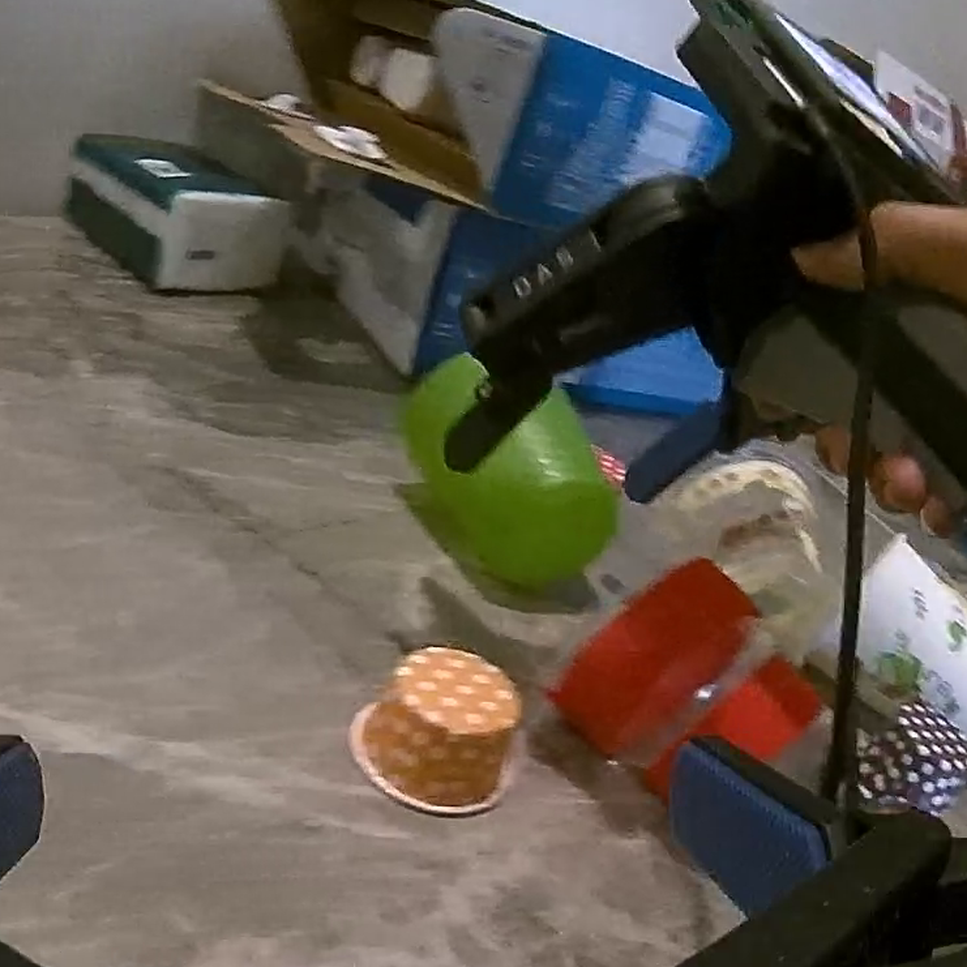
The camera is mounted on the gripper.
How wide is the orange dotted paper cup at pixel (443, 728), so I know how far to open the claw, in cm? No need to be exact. ~4 centimeters
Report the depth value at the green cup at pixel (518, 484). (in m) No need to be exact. ~0.36 meters
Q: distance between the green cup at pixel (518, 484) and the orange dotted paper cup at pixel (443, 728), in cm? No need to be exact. ~13 centimeters
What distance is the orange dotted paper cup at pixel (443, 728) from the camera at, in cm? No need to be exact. ~26 centimeters
